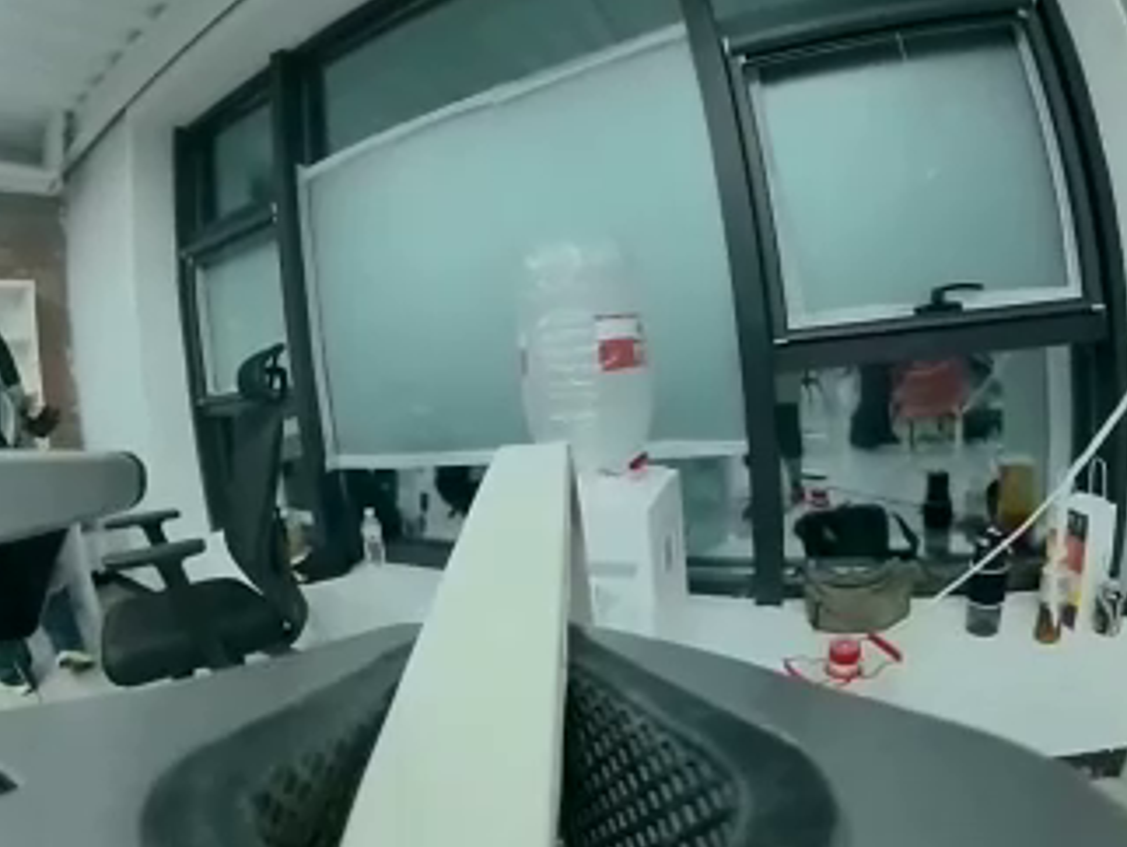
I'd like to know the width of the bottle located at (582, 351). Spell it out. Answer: Twenty-three centimetres
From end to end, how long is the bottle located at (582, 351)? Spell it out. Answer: Forty-two centimetres
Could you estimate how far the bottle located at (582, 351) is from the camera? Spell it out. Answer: Ninety-four centimetres
